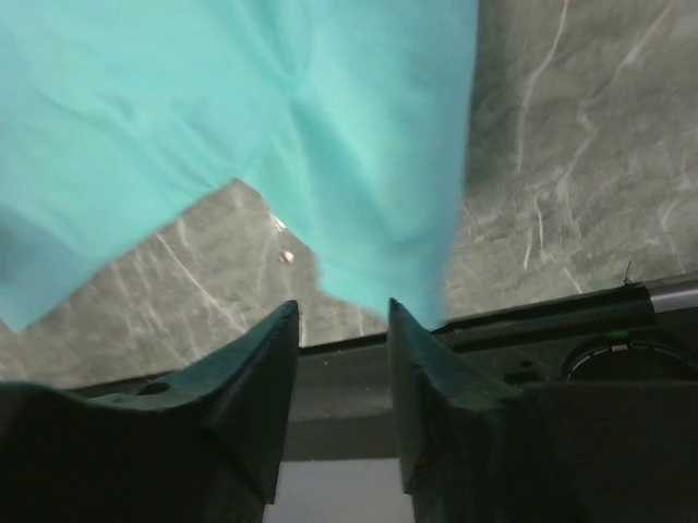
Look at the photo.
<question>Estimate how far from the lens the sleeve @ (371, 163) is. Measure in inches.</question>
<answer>7.8 in</answer>
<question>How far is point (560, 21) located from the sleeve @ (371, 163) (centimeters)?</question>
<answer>9.6 cm</answer>
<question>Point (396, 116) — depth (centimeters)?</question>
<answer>18.7 cm</answer>
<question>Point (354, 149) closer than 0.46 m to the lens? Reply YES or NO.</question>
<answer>YES</answer>
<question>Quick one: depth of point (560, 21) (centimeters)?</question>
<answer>17.3 cm</answer>
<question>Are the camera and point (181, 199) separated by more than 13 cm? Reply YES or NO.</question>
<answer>YES</answer>
